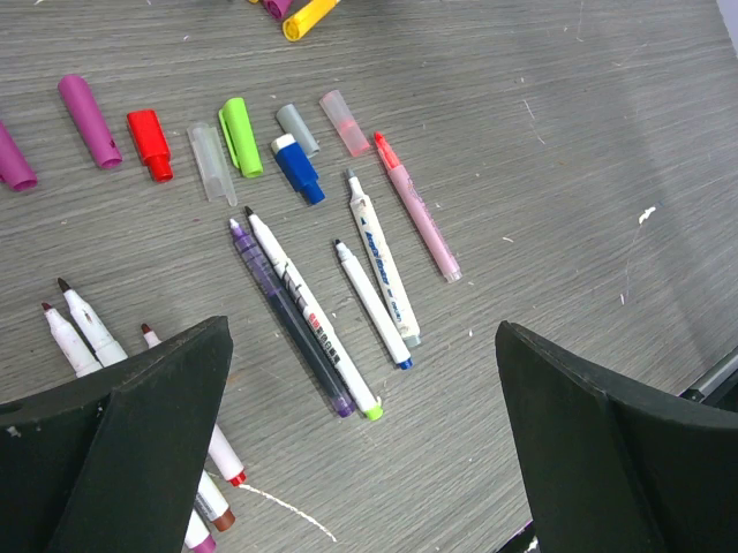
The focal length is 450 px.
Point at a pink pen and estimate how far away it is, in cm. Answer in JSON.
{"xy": [413, 202], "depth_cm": 28.1}
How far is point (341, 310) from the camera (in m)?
0.257
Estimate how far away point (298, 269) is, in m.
0.250
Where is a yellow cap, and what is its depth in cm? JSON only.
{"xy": [295, 28], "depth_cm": 26.6}
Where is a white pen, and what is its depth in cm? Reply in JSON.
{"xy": [388, 331], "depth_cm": 26.0}
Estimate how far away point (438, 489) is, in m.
0.266
